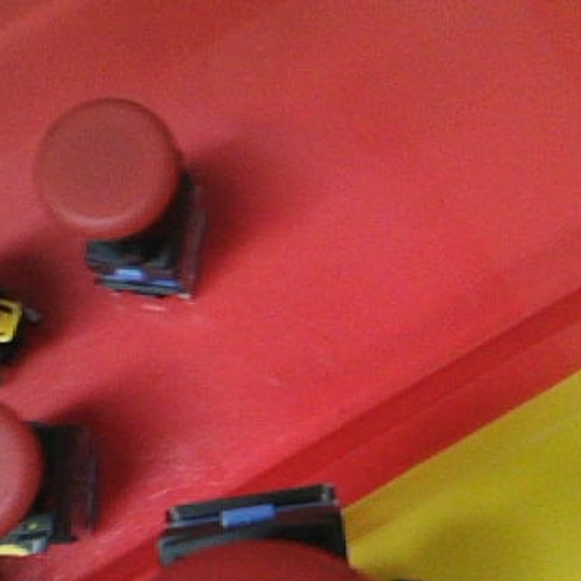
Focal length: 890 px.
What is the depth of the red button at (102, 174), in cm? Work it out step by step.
True size: about 3.8 cm
Edges: (59, 218), (159, 118)
Size in the image = sqrt((159 - 59)^2 + (218 - 118)^2) = 141 px
Depth = focal length * true size / size in the image = 890 * 3.8 / 141 = 24.0 cm
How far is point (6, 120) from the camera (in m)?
0.323
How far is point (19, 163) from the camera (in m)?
0.320
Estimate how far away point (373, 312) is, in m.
0.301
